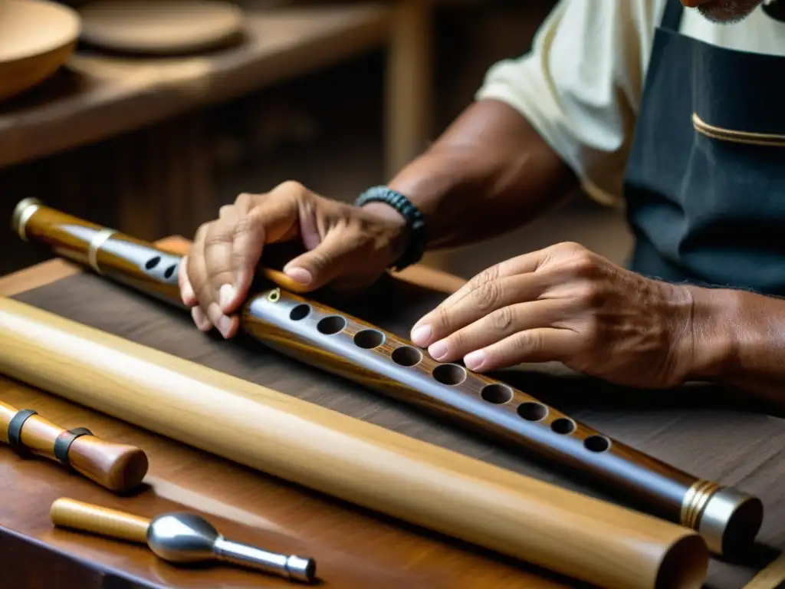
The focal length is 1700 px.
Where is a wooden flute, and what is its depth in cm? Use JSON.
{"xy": [419, 380], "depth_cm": 109.9}
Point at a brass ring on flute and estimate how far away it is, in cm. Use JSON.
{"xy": [696, 501], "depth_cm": 98.7}
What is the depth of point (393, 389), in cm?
111.0
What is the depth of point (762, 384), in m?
1.148
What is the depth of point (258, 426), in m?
1.050
